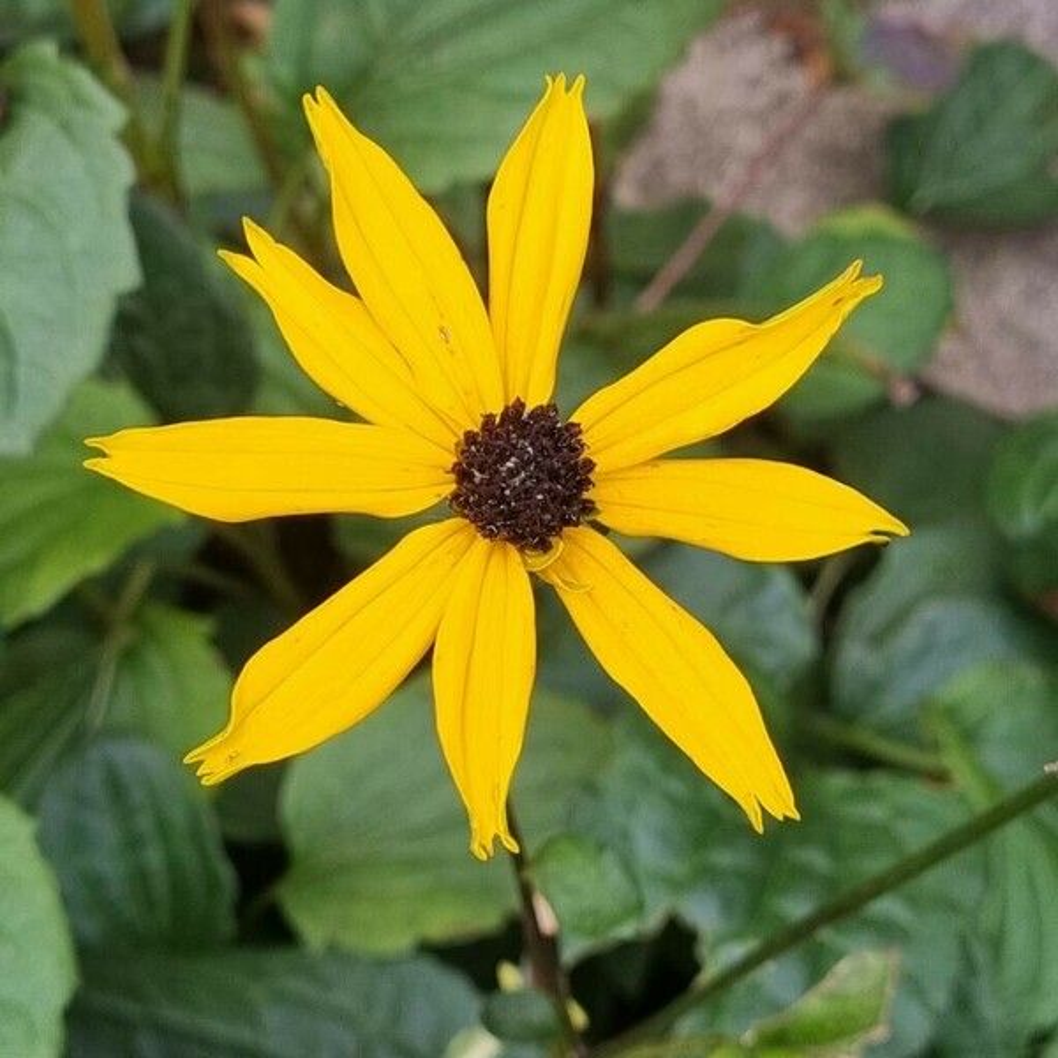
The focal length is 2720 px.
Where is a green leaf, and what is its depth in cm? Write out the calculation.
Location: (267, 1005)
Endpoints: (76, 1005), (475, 1005)
Size in pixels = 475 − 76 = 399 px
Actual size ≈ 4.6 cm
Distance from the camera = focal length × actual size / size in pixels = 2720 × 4.6 / 399 = 31.4 cm
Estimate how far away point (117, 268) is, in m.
0.29
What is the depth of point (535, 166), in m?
0.24
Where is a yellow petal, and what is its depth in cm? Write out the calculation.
Location: (275, 466)
Endpoints: (85, 462), (448, 473)
Size in pixels = √((448 − 85)² + (473 − 462)²) = 363 px
Actual size ≈ 3.2 cm
Distance from the camera = focal length × actual size / size in pixels = 2720 × 3.2 / 363 = 24.0 cm
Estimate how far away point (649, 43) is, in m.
0.34
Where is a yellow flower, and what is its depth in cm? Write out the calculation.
Location: (496, 478)
Endpoints: (249, 224), (792, 817)
Size in pixels = √((792 − 249)² + (817 − 224)²) = 804 px
Actual size ≈ 7.2 cm
Distance from the camera = focal length × actual size / size in pixels = 2720 × 7.2 / 804 = 24.4 cm
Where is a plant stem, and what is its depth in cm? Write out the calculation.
Location: (542, 944)
Endpoints: (508, 799), (575, 1057)
Size in pixels = √((575 − 508)² + (1057 − 799)²) = 267 px
Actual size ≈ 2.6 cm
Distance from the camera = focal length × actual size / size in pixels = 2720 × 2.6 / 267 = 26.5 cm
